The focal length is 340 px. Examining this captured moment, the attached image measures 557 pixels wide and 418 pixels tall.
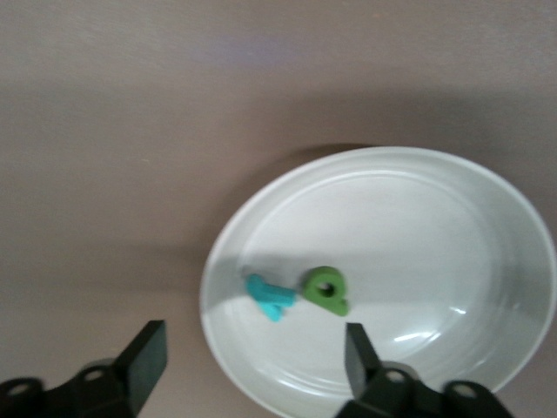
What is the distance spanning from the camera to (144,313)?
0.229m

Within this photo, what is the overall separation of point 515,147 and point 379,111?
77mm

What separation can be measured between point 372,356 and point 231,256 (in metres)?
0.097

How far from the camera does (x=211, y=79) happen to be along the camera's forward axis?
0.172m

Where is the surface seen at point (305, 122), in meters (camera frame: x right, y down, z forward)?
(0.013, -0.046, 0.178)

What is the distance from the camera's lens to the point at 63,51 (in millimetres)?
169

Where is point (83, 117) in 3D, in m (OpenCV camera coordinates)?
(-0.107, -0.050, 0.181)

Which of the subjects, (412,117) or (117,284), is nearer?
(412,117)

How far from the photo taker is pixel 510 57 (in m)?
0.163

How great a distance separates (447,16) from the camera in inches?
6.21

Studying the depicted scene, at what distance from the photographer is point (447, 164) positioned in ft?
0.534

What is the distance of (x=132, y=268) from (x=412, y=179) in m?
0.178

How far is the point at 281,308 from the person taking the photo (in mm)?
216

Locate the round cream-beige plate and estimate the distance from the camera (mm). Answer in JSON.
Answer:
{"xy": [452, 219], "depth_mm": 187}

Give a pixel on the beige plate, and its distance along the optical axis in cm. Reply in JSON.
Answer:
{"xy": [418, 209], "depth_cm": 18.7}

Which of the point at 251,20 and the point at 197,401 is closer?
the point at 251,20

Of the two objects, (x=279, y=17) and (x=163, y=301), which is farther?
(x=163, y=301)

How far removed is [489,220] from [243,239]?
135 millimetres

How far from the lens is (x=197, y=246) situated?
0.683 feet
